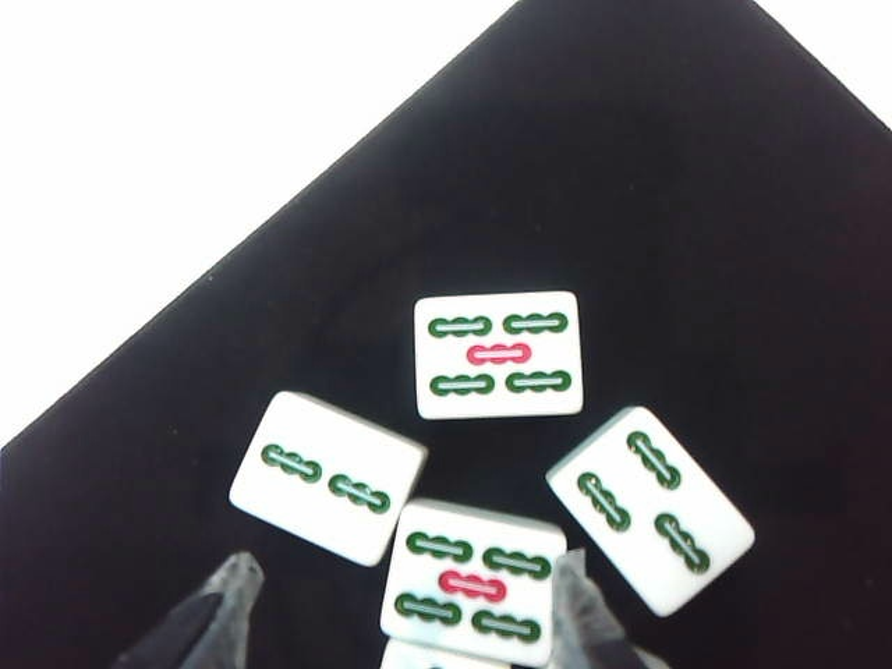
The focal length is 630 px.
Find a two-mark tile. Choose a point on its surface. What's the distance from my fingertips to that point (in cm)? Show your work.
Where the fingertips would meet: pixel (395, 589), depth: about 9.5 cm
Two-mark tile: pixel (328, 475), depth: about 16.7 cm
Ahead = object depth - fingertip depth = 16.7 - 9.5 = 7.2 cm
Right of the fingertips: about -2.5 cm
Down from the fingertips: about -0.1 cm
Total distance = sqrt(ahead^2 + right^2 + down^2) = sqrt(7.2^2 + (-2.5)^2 + (-0.1)^2) = 7.6 cm
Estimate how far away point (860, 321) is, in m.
0.184
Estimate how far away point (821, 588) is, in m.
0.175
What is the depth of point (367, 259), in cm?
19.6
